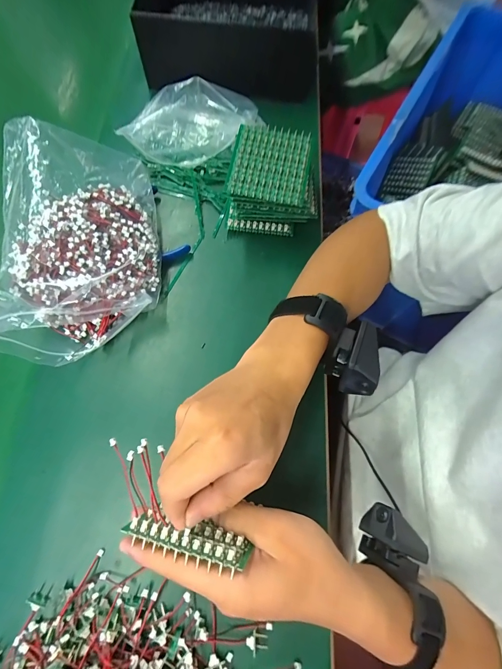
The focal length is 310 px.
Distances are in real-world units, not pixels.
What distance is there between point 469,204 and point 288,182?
167 mm

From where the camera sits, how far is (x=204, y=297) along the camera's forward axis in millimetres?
343

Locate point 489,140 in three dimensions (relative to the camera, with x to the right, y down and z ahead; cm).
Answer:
(52.5, -42.9, 68.8)

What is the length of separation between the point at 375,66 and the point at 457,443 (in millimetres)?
1084

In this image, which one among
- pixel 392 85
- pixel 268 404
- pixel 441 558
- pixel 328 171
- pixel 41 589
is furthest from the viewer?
pixel 392 85

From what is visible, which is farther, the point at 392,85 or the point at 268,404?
the point at 392,85

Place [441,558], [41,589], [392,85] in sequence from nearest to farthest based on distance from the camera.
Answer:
[41,589]
[441,558]
[392,85]

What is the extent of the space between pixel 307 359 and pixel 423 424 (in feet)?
0.742

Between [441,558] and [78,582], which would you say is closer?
[78,582]

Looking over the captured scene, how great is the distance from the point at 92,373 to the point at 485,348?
1.295ft

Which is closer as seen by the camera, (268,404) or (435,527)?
(268,404)

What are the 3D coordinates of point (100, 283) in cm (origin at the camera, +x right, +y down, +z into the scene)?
(-15.1, -5.1, 31.2)

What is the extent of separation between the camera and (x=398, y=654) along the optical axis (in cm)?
20.9

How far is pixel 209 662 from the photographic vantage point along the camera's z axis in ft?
0.792

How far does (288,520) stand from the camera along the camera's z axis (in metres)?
0.207

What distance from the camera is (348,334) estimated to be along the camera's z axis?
0.905ft

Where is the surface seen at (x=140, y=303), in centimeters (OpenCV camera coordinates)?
(-11.1, -3.1, 31.5)

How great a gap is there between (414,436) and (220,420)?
1.042 feet

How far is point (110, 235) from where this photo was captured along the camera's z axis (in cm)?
31.8

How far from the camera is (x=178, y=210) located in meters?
0.395

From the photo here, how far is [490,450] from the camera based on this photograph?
0.276m

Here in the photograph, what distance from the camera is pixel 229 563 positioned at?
182 mm

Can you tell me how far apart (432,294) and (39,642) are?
454 millimetres
